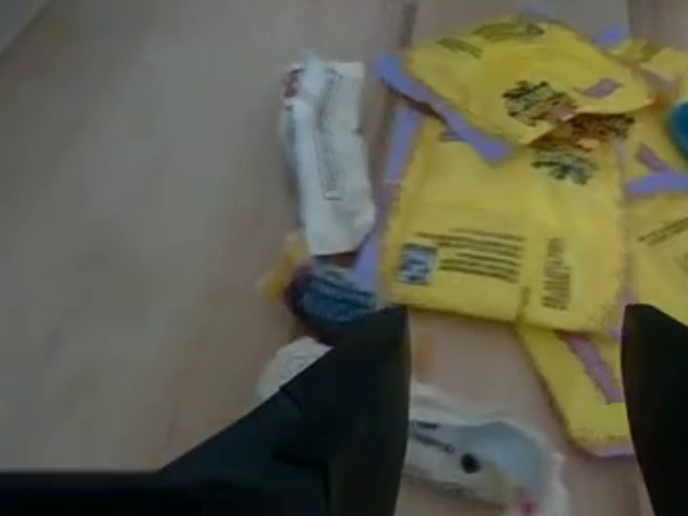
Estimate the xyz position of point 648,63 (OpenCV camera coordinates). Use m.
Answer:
(0.115, -0.074, 0.232)

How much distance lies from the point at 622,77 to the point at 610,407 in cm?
12.4

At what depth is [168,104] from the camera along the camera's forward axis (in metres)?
0.230

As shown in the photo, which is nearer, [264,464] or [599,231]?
[264,464]

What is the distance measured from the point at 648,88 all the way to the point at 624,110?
0.055 feet

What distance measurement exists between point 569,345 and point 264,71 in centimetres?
14.6

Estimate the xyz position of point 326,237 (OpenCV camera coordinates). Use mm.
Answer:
(-4, -6, 184)

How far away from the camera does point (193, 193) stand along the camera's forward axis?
0.680ft

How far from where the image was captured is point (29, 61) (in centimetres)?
24.1

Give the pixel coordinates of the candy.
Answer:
(517, 227)

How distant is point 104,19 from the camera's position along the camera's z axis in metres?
0.256

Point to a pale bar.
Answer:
[324,156]

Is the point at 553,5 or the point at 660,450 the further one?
the point at 553,5

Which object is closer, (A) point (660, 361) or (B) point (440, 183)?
(A) point (660, 361)

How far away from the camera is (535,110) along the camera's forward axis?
20.3cm

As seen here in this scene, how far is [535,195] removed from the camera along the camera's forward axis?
7.58 inches

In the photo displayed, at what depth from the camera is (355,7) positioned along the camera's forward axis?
0.268m

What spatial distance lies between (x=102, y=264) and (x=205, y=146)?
5.1 cm

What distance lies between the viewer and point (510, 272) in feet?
0.585
